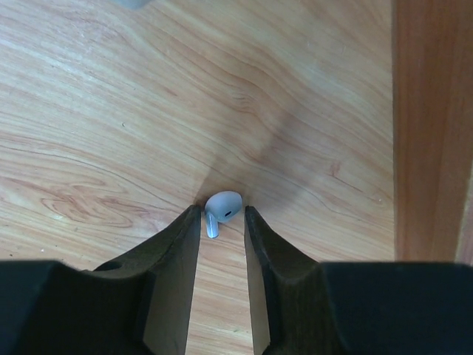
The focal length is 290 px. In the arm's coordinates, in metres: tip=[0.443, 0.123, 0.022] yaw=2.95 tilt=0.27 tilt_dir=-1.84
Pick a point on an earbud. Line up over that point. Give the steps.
Earbud: at (224, 205)
Going straight down, the gripper lands at: (221, 213)
Offset right in the image ≈ 0.002 m
Offset up in the image ≈ 0.007 m
Image right, in the arm's axes = (cos(yaw), sin(yaw)) = (cos(2.95), sin(2.95)) = (-0.982, 0.190)
Image up, in the arm's axes = (-sin(yaw), cos(yaw)) = (-0.190, -0.982)
Move = offset right × image right + offset up × image up = 0.002 × (-0.982, 0.190) + 0.007 × (-0.190, -0.982) = (-0.003, -0.006) m
New position = tip + move = (0.443, 0.123) + (-0.003, -0.006) = (0.440, 0.117) m
Length of the move = √((-0.003)² + (-0.006)²) = 0.007 m
Lined up before the move (within 0.02 m)? 0.007 < 0.02, so yes
